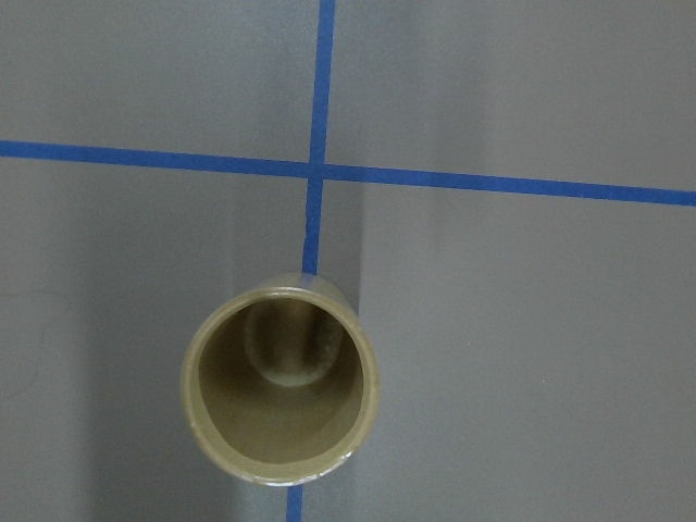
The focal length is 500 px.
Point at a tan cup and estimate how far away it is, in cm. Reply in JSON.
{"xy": [281, 377], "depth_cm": 31.1}
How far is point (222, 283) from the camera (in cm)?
32.8
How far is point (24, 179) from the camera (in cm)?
31.7
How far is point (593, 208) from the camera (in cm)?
34.3
